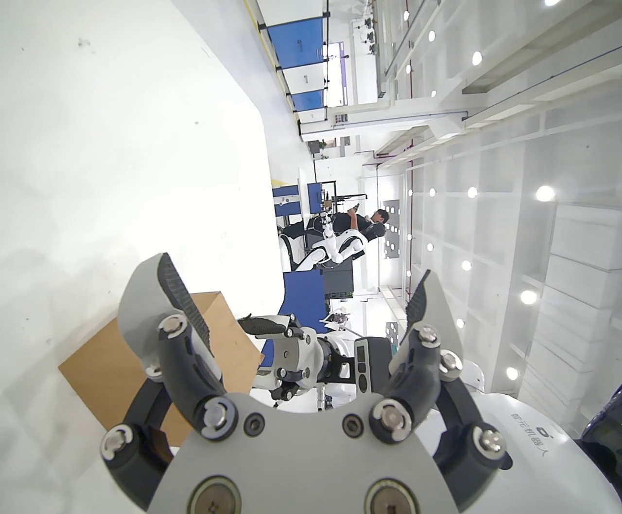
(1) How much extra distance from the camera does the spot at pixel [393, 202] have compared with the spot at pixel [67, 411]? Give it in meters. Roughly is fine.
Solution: Depth difference is 6.5 m.
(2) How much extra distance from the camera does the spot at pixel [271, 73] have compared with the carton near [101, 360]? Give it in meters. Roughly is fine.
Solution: Depth difference is 3.7 m.
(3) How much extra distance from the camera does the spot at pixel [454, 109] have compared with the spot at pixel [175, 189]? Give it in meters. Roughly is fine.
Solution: Depth difference is 4.1 m.
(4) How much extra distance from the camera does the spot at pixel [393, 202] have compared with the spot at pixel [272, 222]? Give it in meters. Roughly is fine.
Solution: Depth difference is 5.9 m.
